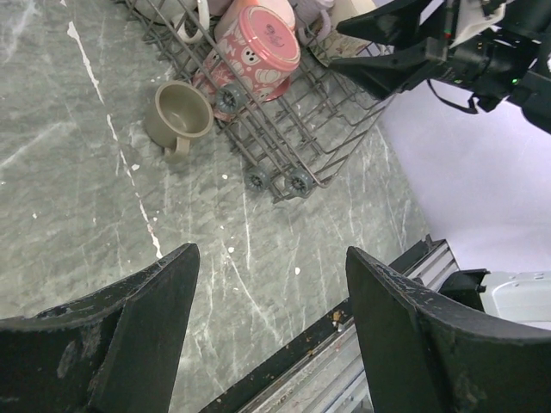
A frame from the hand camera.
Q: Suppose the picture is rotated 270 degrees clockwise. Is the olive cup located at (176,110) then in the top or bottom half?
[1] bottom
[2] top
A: [1] bottom
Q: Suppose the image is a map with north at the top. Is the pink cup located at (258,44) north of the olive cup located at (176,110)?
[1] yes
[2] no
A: [1] yes
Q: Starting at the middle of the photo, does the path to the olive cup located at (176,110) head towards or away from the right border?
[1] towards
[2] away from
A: [2] away from
